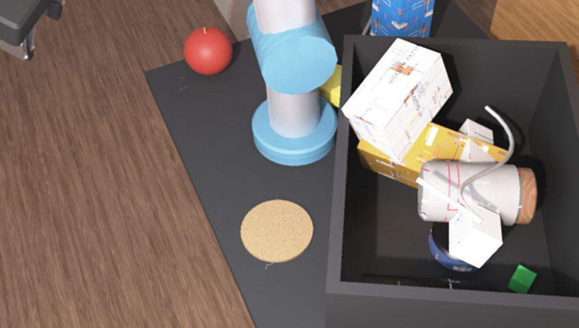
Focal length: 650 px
| the box near (399,98) / the jar near (489,189) distance (centimeters) | 14.8 |
| closer: the jar near (489,189) or the coaster near (276,231) | jar |
| distance the coaster near (276,231) to point (14,154) (centimeters) | 131.2 |
| closest to lens, point (326,297) or point (427,70) | point (326,297) |
| the box near (399,98) depth estimate (centimeters) | 76.9 |
| point (491,84) z distance from camera (centimeters) | 93.3 |
| foreground pick, point (437,6) vs point (386,223) | point (386,223) |
